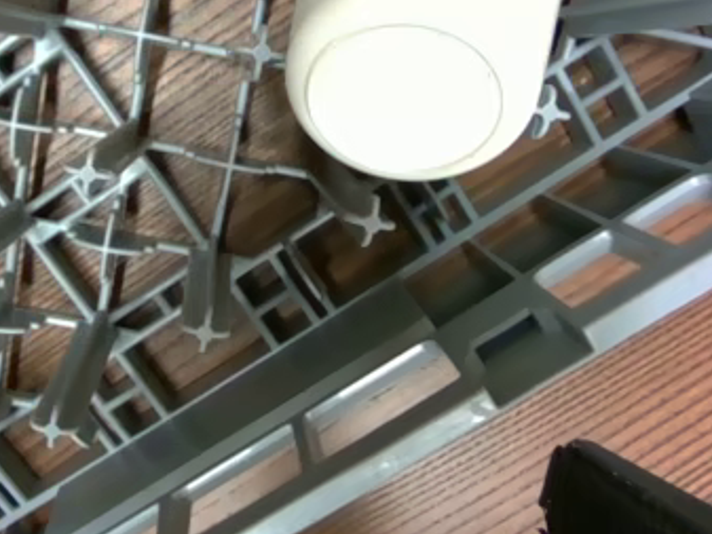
- pixel x=353, y=85 distance to camera: 6.1 inches
- pixel x=649, y=229-pixel x=24, y=433 closer to camera: Pixel x=649, y=229
- pixel x=91, y=347 ↔ pixel x=7, y=499 distance: 3.7 inches
- viewer distance to pixel x=7, y=499: 10.6 inches
- distance between pixel x=649, y=229 and pixel x=24, y=433: 9.8 inches
- est. distance pixel x=353, y=85 to pixel x=106, y=435: 7.4 inches
- closest between pixel x=91, y=347 and pixel x=106, y=435: Pixel x=91, y=347
